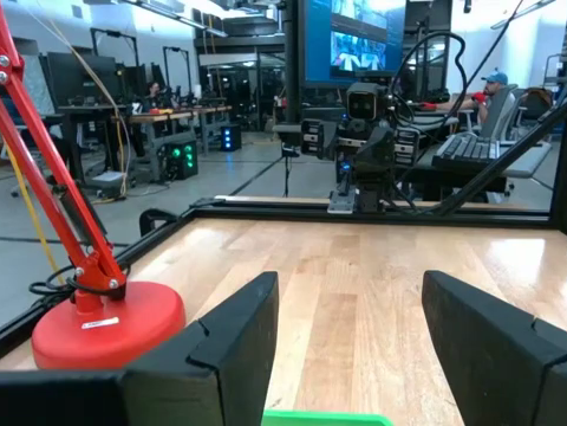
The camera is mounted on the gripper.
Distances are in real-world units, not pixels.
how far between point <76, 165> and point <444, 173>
Approximately 448.0 cm.
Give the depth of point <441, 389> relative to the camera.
Approximately 32.1 cm.
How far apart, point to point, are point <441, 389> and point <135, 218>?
Approximately 361.1 cm.
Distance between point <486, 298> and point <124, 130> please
Approximately 503.5 cm.
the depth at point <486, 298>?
Approximately 8.0 cm.
